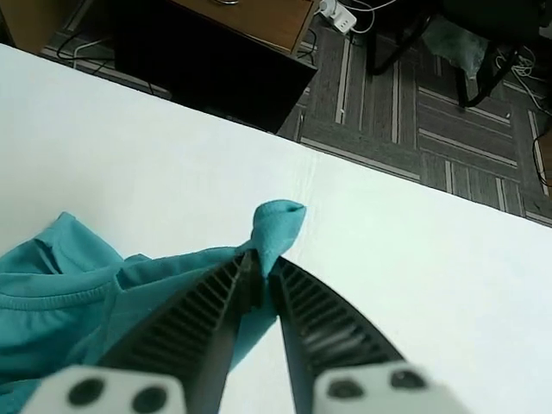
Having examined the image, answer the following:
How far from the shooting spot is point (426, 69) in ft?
5.884

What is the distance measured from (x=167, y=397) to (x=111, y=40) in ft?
4.875

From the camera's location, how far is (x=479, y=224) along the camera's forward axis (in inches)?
18.28

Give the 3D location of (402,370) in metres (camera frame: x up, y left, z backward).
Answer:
(-0.033, -0.024, -0.079)

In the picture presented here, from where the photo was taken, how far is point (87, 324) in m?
0.285

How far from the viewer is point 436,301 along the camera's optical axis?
0.400 meters

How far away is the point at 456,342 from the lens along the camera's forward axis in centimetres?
38.6

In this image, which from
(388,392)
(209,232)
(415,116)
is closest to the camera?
(388,392)

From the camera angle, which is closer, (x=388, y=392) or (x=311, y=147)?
(x=388, y=392)

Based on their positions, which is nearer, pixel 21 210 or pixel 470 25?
pixel 21 210

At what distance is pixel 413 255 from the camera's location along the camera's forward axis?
1.366ft

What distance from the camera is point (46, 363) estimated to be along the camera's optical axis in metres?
0.277

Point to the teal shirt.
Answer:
(278,224)

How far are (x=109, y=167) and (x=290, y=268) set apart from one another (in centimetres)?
28.8

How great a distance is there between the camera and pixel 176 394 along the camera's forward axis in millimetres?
73

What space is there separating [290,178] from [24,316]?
0.259 meters

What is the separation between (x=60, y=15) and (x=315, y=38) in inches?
37.25

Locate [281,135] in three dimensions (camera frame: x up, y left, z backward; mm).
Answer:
(251, 9, -1364)
